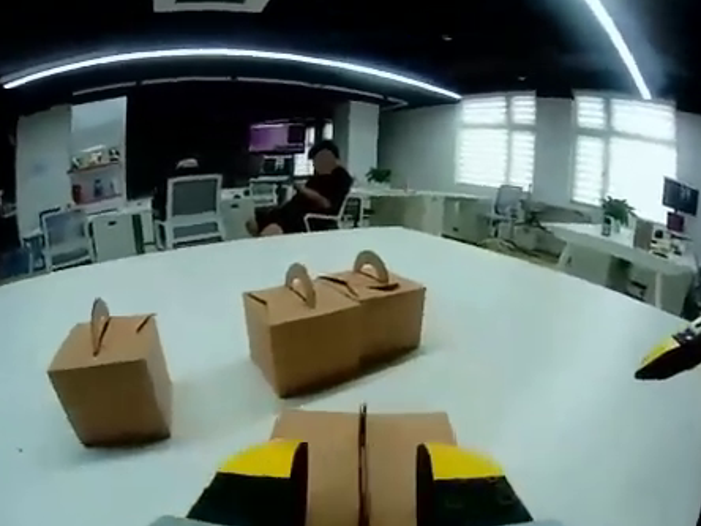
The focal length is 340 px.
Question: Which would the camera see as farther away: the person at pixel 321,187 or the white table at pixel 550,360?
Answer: That would be the person.

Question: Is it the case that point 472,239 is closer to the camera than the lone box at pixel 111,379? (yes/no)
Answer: No

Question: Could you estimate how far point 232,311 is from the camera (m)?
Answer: The depth is 0.502 m.

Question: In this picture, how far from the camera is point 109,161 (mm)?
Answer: That's 2945 mm.

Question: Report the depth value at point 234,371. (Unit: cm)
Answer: It's about 34.2 cm away.

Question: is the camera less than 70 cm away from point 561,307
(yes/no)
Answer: Yes

